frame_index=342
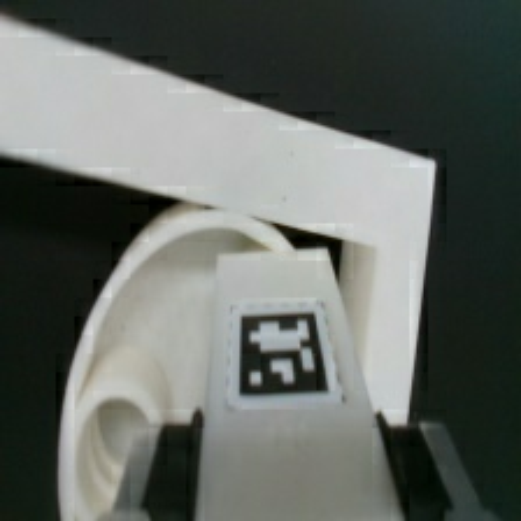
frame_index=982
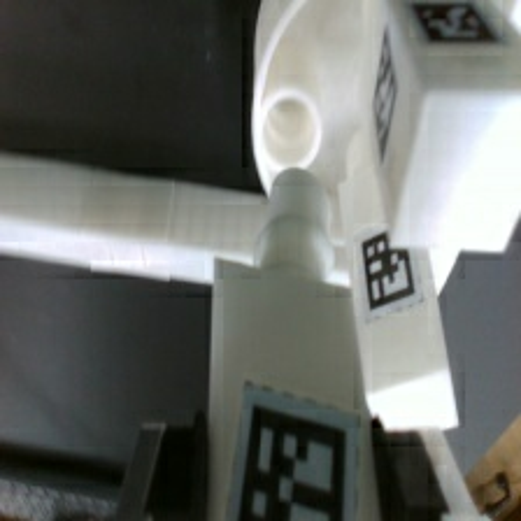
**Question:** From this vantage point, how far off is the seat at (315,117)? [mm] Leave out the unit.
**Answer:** 177

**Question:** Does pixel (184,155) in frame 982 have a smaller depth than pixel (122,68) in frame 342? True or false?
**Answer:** false

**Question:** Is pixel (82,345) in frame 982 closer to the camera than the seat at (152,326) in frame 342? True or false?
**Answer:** false

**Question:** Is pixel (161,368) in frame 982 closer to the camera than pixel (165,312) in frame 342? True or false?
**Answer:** false

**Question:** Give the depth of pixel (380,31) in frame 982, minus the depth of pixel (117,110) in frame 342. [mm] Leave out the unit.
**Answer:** 25

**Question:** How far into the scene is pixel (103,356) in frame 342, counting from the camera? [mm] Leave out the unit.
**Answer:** 127

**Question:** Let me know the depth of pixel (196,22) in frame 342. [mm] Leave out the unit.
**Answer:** 139

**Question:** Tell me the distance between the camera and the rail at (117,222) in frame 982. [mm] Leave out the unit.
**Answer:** 228

